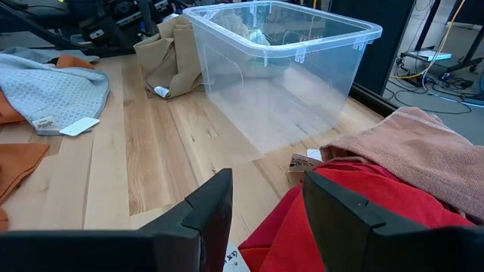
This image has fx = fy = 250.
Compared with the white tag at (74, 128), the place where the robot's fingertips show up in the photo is lower.
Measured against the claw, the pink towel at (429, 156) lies right.
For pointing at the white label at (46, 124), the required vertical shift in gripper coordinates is down.
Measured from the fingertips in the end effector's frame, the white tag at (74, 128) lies 27.4 cm left, 6.5 cm down and 26.1 cm forward.
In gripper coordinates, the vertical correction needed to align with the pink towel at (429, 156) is 3.9 cm down.
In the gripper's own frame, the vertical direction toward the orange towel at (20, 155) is down.
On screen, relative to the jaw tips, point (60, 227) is lower.
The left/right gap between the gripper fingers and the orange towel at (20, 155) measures 30.7 cm left.
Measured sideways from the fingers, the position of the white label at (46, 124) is 31.1 cm left.
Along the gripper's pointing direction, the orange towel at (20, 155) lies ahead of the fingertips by 19.6 cm.
